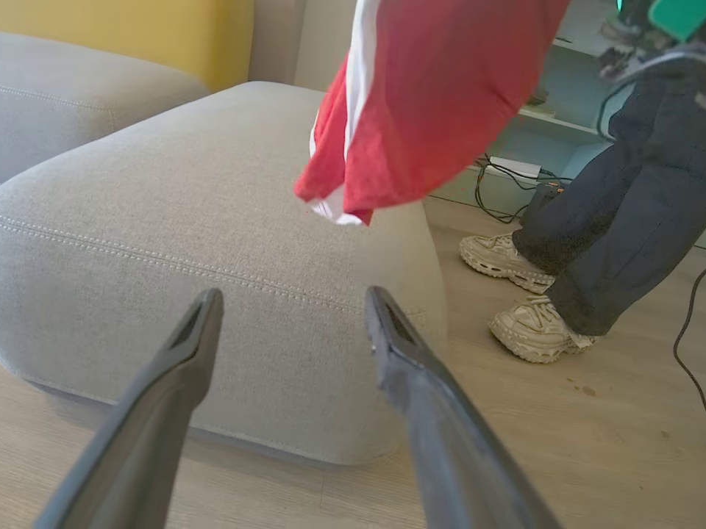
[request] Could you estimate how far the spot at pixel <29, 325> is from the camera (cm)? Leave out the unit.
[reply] 35.8
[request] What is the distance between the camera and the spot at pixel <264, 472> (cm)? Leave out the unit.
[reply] 52.4
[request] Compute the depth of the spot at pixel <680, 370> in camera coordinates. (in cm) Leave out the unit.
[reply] 103.0
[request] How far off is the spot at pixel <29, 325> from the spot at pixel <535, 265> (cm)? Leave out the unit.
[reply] 118.9
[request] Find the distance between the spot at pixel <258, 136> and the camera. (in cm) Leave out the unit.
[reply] 57.8
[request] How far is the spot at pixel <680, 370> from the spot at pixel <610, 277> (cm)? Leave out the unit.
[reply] 47.8
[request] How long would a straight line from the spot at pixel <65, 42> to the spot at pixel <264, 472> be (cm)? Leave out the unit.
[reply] 137.8
